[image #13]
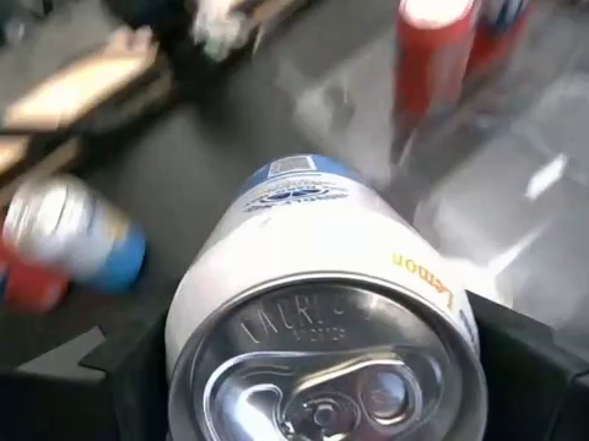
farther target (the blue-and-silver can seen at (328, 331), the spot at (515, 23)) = spot at (515, 23)
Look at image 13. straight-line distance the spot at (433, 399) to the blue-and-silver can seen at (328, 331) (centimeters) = 2.4
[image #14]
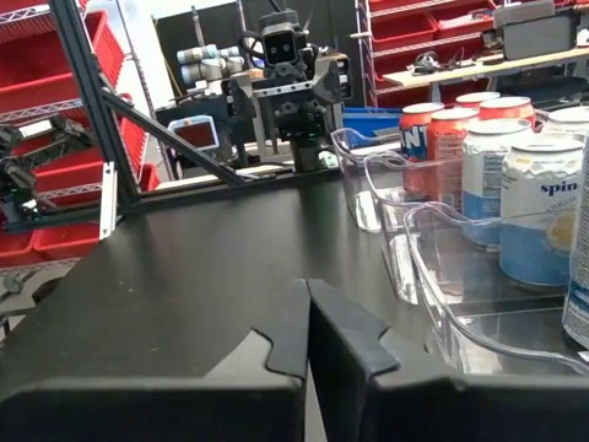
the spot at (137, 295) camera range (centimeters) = 46.5
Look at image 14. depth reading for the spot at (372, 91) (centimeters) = 359.6
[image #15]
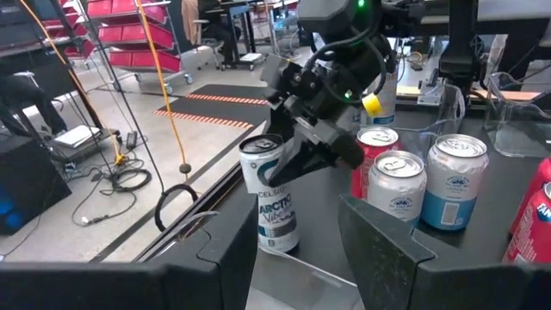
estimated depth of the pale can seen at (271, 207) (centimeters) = 33.2
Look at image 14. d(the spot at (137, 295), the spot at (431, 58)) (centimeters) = 282.1
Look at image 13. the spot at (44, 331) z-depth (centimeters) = 40.1
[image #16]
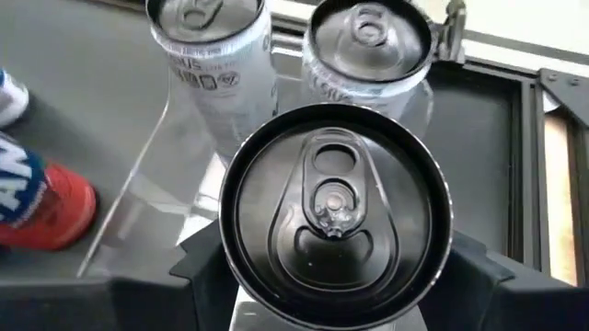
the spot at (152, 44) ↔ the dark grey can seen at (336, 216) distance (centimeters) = 36.4
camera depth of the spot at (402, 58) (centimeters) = 12.7
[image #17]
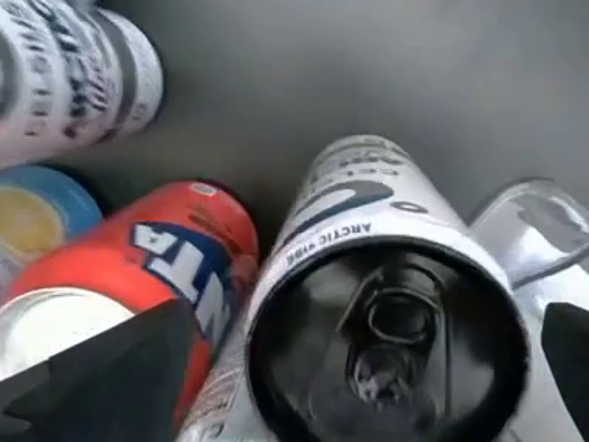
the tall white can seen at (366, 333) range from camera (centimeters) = 9.9
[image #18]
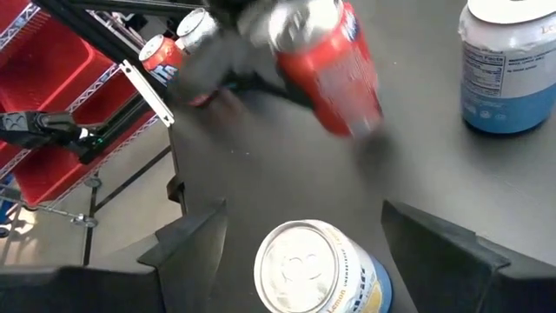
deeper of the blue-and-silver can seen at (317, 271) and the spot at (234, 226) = spot at (234, 226)
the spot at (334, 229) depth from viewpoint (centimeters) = 17.7
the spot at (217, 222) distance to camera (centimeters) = 9.2
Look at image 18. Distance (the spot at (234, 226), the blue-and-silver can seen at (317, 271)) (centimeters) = 21.4
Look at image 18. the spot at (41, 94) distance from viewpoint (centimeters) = 144.6
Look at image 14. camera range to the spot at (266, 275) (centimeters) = 46.6
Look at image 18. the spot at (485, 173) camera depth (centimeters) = 24.4
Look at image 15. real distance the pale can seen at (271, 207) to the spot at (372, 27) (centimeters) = 22.2
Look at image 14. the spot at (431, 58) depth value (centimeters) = 276.5
